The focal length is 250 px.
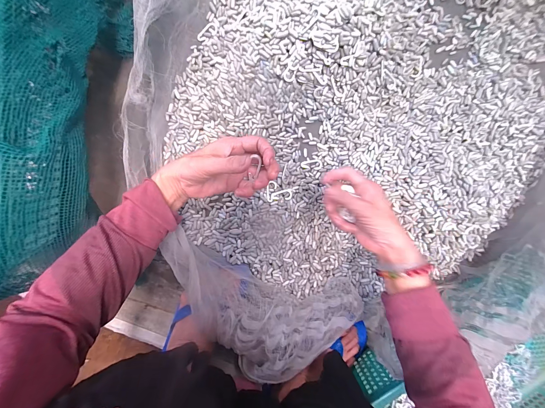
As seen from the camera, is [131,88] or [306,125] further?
[306,125]

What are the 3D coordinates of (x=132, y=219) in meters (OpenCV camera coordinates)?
(-0.160, 0.018, 0.281)

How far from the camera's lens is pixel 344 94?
0.406m

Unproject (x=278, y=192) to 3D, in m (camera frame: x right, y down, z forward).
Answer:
(0.011, -0.019, 0.432)

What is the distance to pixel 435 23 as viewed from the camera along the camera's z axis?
428 mm

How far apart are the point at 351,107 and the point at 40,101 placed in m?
0.421

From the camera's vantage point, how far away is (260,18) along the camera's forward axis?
1.249ft

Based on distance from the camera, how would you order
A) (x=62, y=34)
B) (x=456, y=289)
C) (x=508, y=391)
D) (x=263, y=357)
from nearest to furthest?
(x=62, y=34), (x=263, y=357), (x=456, y=289), (x=508, y=391)

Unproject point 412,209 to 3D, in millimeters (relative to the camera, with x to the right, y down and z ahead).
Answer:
(234, 9, 412)

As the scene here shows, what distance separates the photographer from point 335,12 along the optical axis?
349mm

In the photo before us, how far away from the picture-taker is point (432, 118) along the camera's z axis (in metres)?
0.421

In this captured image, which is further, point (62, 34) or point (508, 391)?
point (508, 391)

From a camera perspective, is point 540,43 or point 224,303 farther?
point 540,43

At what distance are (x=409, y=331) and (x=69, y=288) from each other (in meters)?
0.376

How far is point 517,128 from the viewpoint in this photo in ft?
1.434

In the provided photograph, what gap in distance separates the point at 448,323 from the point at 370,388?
0.235 m

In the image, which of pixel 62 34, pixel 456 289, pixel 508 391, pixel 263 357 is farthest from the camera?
pixel 508 391

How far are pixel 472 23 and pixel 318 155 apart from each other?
1.173 ft

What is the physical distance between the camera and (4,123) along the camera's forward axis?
0.267 m

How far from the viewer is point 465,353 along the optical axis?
0.274 m

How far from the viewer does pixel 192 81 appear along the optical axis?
416 millimetres

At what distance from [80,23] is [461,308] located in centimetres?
68.8

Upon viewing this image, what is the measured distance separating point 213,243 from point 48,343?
252mm
